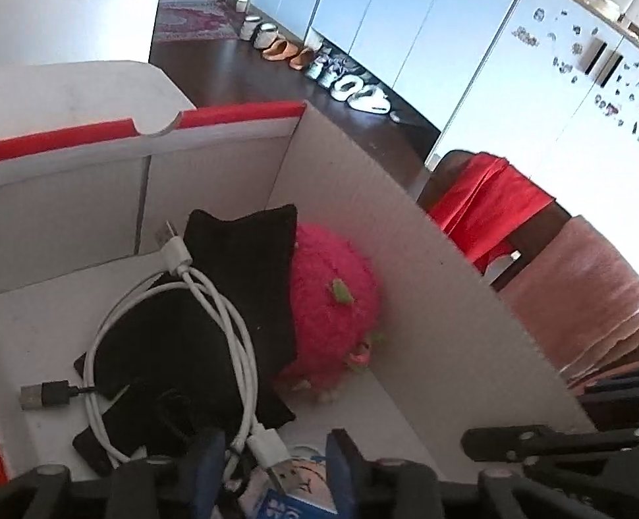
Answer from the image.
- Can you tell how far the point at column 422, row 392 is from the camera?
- The camera is 274 mm from the point at column 422, row 392.
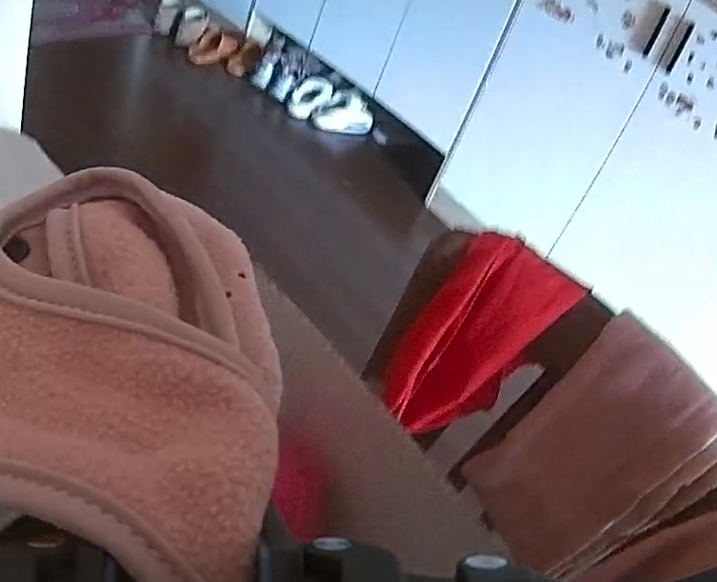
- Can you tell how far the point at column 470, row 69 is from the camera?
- The camera is 1903 mm from the point at column 470, row 69.
